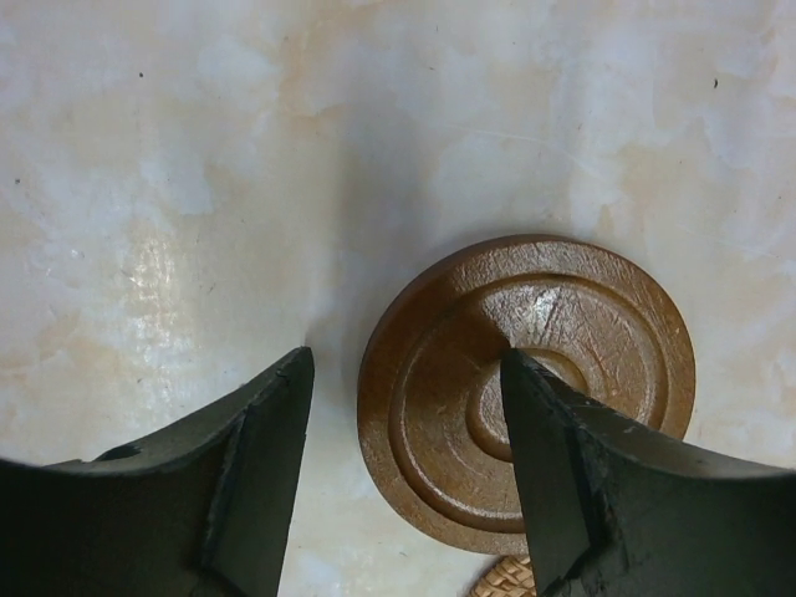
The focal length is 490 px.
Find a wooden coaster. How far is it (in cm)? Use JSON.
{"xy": [567, 301], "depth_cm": 14.4}
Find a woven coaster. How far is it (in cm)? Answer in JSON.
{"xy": [510, 578], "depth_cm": 17.7}
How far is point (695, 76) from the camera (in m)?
0.141
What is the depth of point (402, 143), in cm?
13.9
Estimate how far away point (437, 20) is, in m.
0.131
